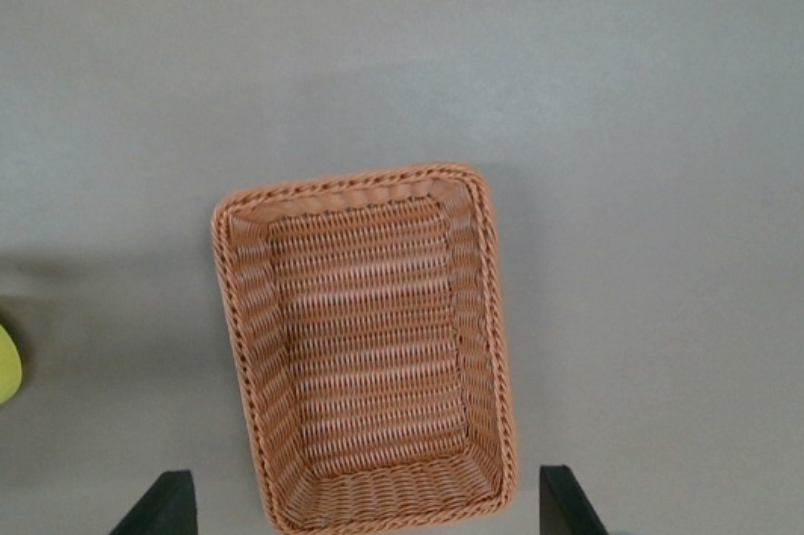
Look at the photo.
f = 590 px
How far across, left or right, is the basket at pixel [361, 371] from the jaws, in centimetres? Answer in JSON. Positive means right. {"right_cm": -3.1}
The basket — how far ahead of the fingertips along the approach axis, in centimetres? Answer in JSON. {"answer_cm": 42.0}
